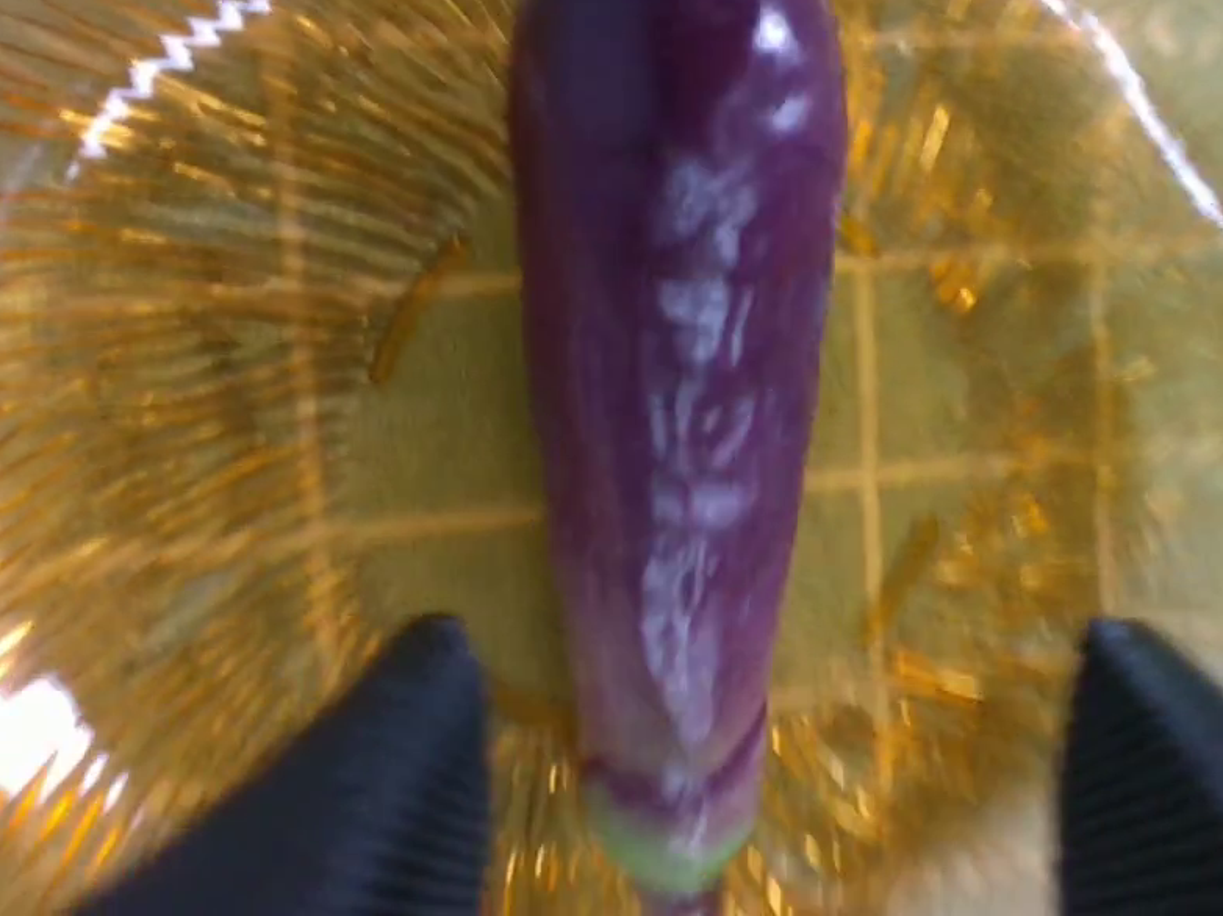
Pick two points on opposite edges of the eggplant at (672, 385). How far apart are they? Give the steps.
Real span ~ 4.1 cm
Endpoints: (531, 394), (817, 376)
Apparent span = sqrt((817 - 531)**2 + (394 - 376)**2) = 287 px
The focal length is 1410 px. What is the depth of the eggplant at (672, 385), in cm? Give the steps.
Depth = focal length * real span / apparent span = 1410 * 4.1 / 287 = 20.1 cm
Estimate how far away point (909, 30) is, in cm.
24.5
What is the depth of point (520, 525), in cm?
23.9
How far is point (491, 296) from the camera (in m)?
0.23
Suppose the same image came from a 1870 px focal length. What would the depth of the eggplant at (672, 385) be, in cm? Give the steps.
Depth = focal length * real span / apparent span = 1870 * 4.1 / 287 = 26.7 cm
